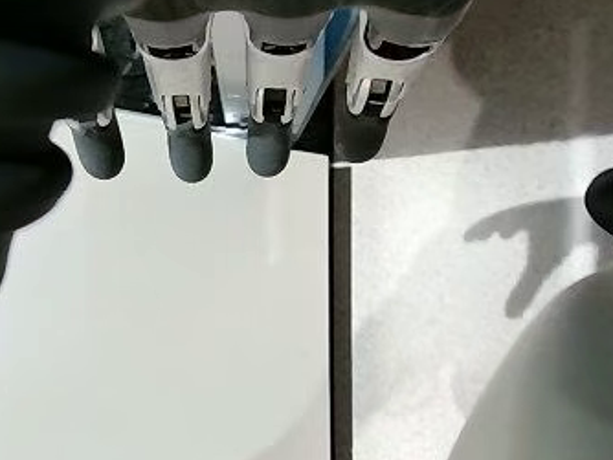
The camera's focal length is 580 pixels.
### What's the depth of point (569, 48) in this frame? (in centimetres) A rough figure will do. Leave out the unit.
67

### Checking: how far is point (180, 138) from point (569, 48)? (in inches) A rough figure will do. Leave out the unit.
23

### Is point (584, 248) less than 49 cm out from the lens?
Nope

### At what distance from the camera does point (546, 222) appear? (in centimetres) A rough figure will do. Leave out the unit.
66

